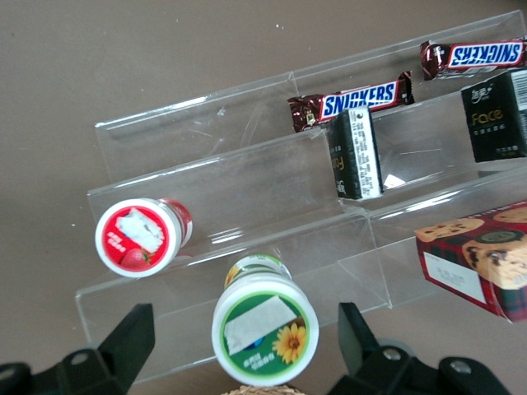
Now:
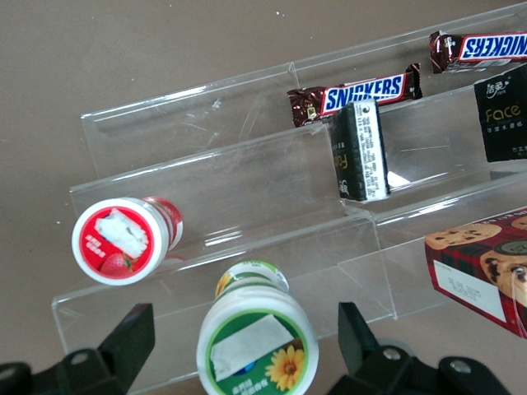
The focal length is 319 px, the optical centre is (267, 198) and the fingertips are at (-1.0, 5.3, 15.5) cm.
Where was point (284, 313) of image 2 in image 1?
[288, 295]
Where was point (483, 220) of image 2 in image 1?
[469, 215]
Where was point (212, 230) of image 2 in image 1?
[220, 229]
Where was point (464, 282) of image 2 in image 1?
[450, 270]
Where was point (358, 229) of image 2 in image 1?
[354, 225]
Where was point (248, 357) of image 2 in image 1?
[257, 333]
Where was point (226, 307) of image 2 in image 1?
[236, 290]
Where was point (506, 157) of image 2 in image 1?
[491, 157]
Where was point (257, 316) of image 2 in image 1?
[264, 297]
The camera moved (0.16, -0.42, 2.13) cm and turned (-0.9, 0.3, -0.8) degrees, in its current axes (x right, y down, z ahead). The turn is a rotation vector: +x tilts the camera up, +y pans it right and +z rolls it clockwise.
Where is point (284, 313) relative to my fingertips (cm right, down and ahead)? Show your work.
In image 1: (288, 295)
Lens distortion: small
With the camera's turn undone = (288, 295) rotated by (0.9, -0.3, 0.8) degrees = (285, 290)
Disparity in y = 290 − 313 = -23 px
Pixels from centre = 290 − 198 = 92 px
Depth = (focal length × move down − pixels from centre × move ahead) / disparity = (319 × (-0.42) − 92 × 2.13) / (-23) = (-133.98 − 195.96) / (-23) = -329.94 / (-23) = 14.3 cm
Right of the camera = (x − centre x) × depth / focal length = (284 − 267) × 14.3 / 319 = 0.8 cm
Down from the camera = (y − centre y) × depth / focal length = (313 − 198) × 14.3 / 319 = 5.2 cm
From the fingertips = (right, down, depth) − fingertips = (0.8, 5.2, 14.3) − (-1.0, 5.3, 15.5) = (1.8, -0.1, -1.2) cm
Between the fingers? yes
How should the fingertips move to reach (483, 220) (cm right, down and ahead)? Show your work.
In image 1: (469, 215)
Lens distortion: small
With the camera's turn undone = (469, 215) rotated by (0.9, -0.3, 0.8) degrees = (466, 213)
Disparity in x = 466 − 483 = -17 px
Pixels from centre = 466 − 267 = 199 px
Depth = (focal length × move right − pixels from centre × move ahead) / disparity = (319 × 0.16 − 199 × 2.13) / (-17) = (51.04 − 423.87) / (-17) = -372.83 / (-17) = 21.9 cm
Right of the camera ≈ 15.1 cm
Down from the camera ≈ 1.5 cm
From the fingertips = (right, down, depth) − fingertips = (15.1, 1.5, 21.9) − (-1.0, 5.3, 15.5) = (16.1, -3.8, 6.4) cm
Between the fingers? no
